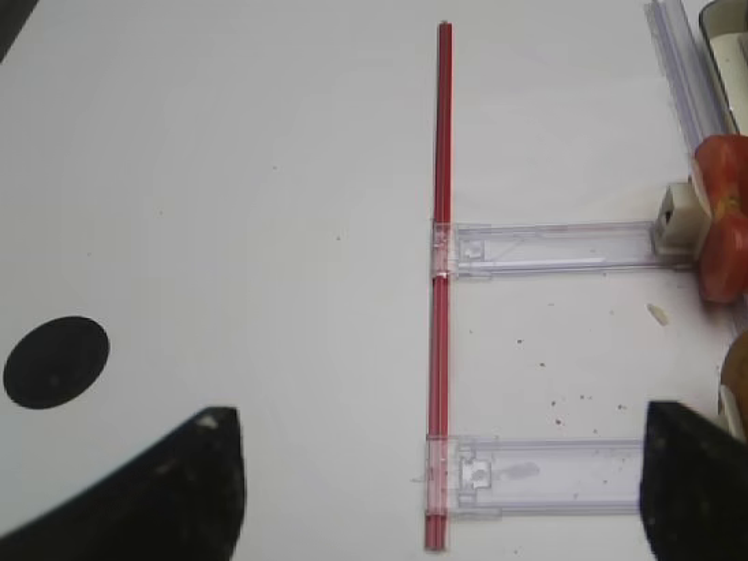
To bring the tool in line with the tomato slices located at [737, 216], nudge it right.
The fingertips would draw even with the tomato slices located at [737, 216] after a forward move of 0.226m.
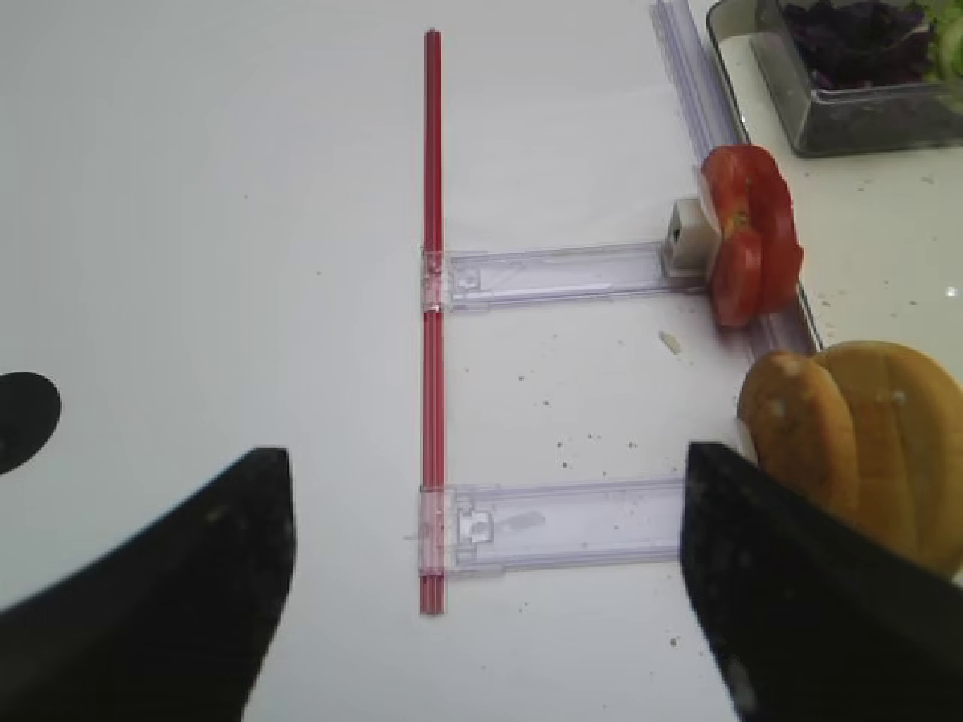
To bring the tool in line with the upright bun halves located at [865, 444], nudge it right.
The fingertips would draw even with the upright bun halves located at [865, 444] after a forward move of 0.133m.
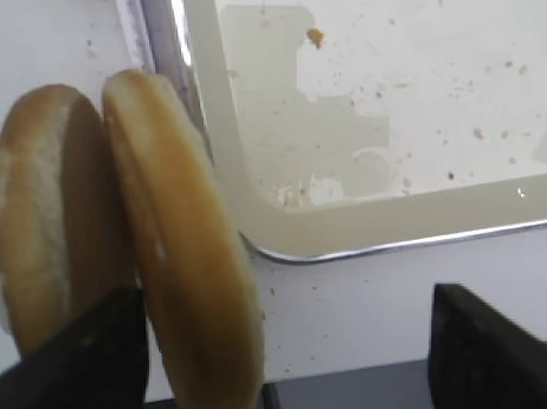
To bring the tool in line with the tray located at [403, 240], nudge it right.
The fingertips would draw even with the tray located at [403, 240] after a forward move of 0.071m.
